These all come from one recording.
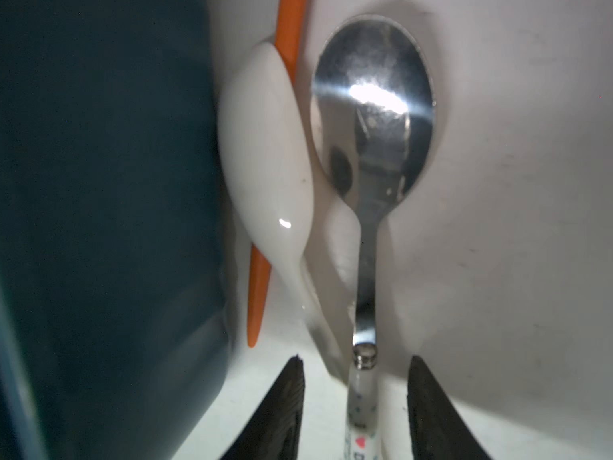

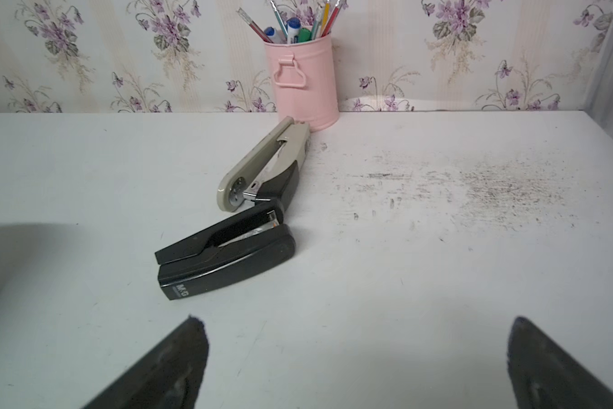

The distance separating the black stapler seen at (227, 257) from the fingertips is 0.166 m.
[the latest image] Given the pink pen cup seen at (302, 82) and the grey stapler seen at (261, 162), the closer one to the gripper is the grey stapler.
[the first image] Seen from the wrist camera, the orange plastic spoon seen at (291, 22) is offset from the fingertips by 0.016 m to the left.
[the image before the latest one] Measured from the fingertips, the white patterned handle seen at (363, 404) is 0.010 m away.
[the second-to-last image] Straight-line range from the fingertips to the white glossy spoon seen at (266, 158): 0.073 m.
